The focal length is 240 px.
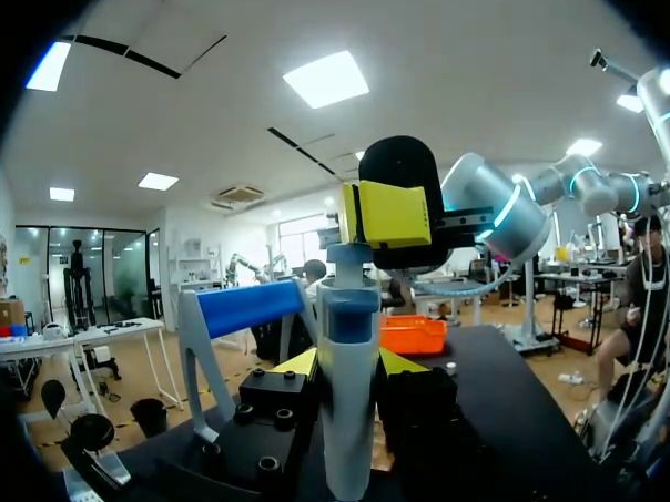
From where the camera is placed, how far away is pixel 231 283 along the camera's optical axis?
10.107 feet

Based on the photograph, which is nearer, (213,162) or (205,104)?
(205,104)

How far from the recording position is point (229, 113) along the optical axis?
192.3 centimetres

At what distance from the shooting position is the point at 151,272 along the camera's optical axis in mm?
4623

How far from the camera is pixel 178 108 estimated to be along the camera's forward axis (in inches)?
62.38

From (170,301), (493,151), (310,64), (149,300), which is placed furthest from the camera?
(149,300)

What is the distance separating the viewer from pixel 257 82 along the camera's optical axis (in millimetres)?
1592

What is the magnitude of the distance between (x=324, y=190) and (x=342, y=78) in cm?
290.9

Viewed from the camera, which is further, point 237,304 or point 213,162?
point 213,162

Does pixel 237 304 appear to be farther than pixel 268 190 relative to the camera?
No

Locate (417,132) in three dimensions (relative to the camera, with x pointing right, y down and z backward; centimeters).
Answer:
(104.7, -155.3, -264.4)

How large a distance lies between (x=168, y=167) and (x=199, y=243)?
2121mm

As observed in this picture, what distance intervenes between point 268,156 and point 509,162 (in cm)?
404.0

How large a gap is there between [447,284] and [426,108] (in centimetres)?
196.4

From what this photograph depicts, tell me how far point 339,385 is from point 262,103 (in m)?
2.459

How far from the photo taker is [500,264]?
408.4 centimetres

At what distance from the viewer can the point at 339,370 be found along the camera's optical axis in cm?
8.3

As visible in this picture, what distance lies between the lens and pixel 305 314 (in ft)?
1.655

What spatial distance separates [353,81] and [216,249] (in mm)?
4635

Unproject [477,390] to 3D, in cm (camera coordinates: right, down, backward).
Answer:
(30.0, 29.4, -36.6)

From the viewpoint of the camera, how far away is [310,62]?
55.15 inches

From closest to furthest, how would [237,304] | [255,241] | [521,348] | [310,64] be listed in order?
[237,304] → [310,64] → [521,348] → [255,241]

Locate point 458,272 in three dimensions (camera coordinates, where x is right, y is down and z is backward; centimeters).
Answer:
(268.2, 44.0, -461.2)
